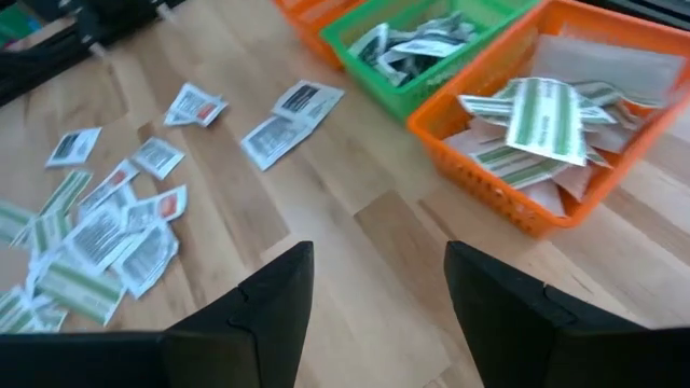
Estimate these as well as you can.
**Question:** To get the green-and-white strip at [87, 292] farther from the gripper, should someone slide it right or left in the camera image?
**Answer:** left

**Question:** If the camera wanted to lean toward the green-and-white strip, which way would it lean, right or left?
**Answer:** left

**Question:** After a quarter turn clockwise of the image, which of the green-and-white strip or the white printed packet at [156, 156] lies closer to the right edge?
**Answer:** the white printed packet

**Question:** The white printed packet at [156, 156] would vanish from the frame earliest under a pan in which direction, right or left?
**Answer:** right

